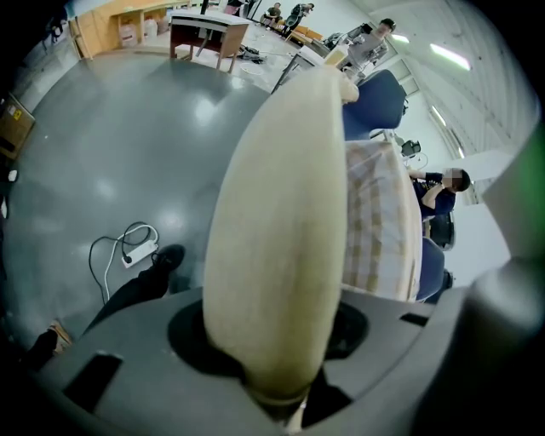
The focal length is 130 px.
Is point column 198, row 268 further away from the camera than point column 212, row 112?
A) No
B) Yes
A) No

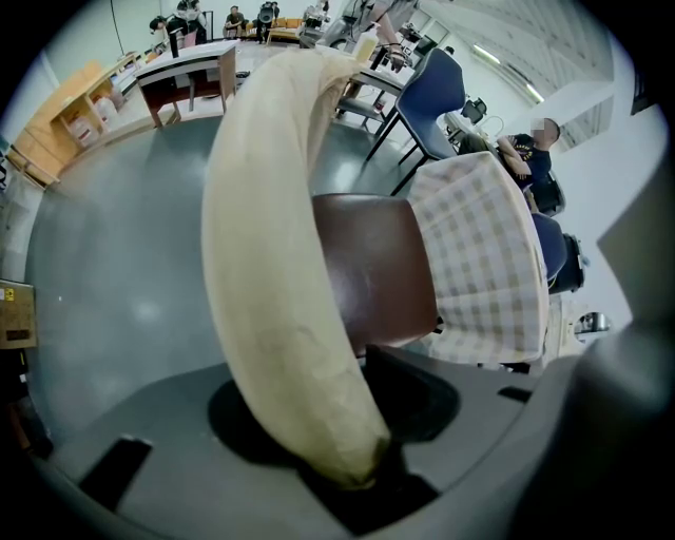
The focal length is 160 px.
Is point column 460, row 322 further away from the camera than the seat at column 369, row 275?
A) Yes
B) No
A) Yes

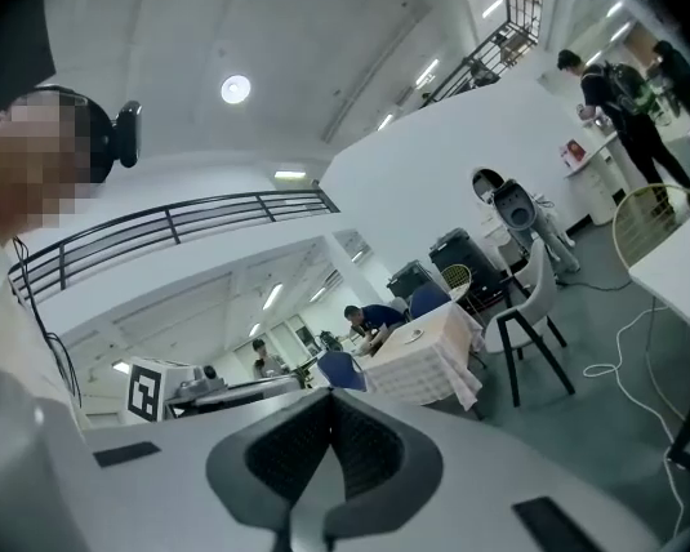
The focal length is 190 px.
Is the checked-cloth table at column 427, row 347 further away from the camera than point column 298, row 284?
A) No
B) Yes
A) No

